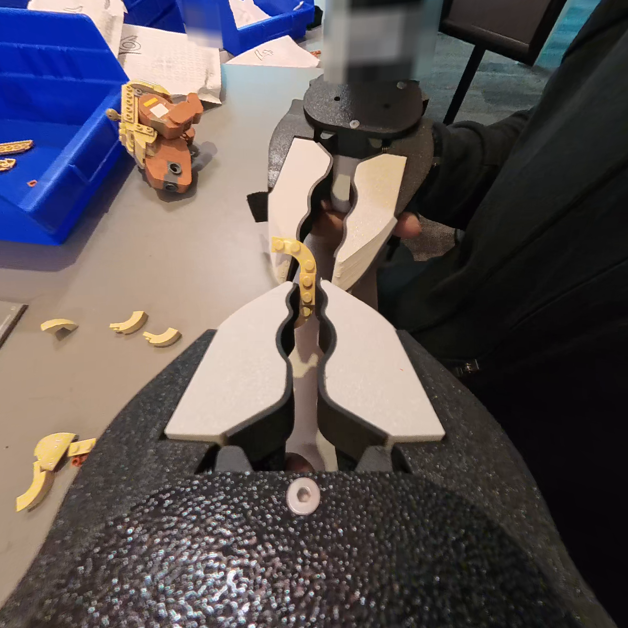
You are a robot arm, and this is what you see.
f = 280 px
Camera-to-glossy blue plastic bin near (42, 120) range (mm)? No need to be exact. ~334 mm
Which of point (166, 401) or point (119, 328) is the shorter distance from the camera? point (166, 401)
Point (154, 446) or the smooth grey bench near (192, 249): which one is farther away from the camera? the smooth grey bench near (192, 249)
Estimate depth: the larger tan curved assembly near (49, 459). Give it in mm. No need to be exact. ~175 mm
Report the depth value at point (161, 522). Give it in mm. No need to be exact. ~46 mm
